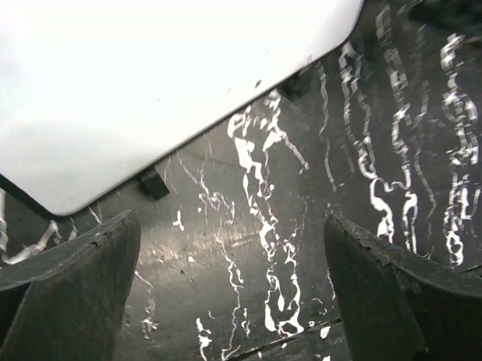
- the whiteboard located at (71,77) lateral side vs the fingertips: Left
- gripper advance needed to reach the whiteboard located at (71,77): 0.06 metres
